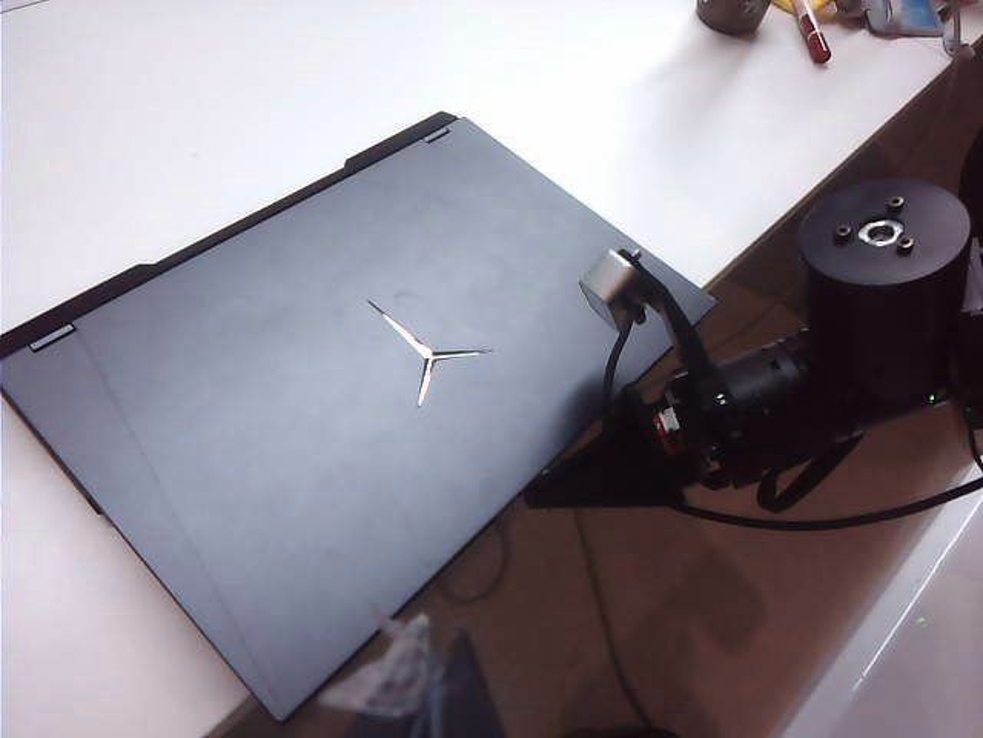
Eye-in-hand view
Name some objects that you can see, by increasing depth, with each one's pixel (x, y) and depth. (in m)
dark gray laptop: [295, 417], 0.389 m
red pen: [819, 49], 0.726 m

